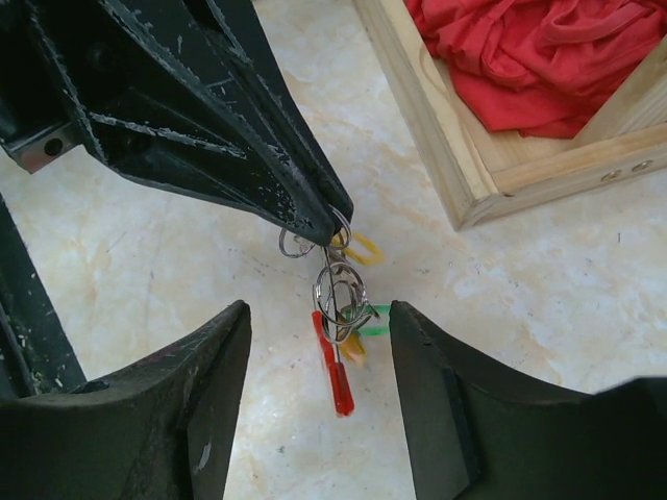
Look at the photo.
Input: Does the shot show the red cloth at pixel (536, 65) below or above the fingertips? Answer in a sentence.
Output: In the shot, the red cloth at pixel (536, 65) is above the fingertips.
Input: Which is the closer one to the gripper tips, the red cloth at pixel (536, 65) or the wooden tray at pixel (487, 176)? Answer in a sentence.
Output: The answer is the wooden tray.
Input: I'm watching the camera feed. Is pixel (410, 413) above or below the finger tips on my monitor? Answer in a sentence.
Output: Pixel (410, 413) appears below the finger tips in the image.
